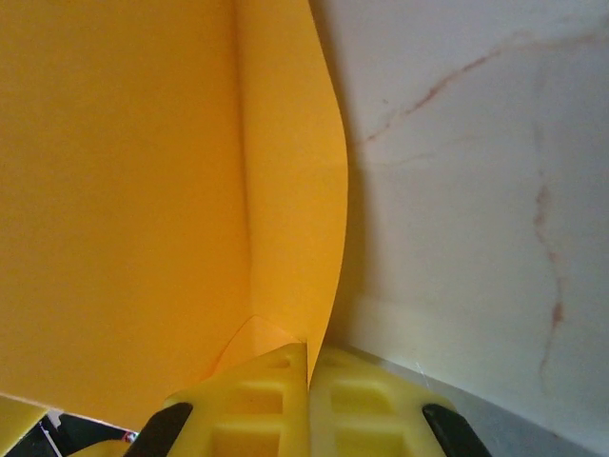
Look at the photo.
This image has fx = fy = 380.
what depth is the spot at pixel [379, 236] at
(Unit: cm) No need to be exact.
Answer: 7
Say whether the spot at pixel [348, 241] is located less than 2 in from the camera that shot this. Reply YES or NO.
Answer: NO
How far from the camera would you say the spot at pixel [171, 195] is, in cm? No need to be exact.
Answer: 8
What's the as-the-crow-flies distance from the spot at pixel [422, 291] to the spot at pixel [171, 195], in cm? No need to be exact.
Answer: 5
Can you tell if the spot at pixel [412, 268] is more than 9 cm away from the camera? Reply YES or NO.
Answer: NO
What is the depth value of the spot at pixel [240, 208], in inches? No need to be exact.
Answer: 3
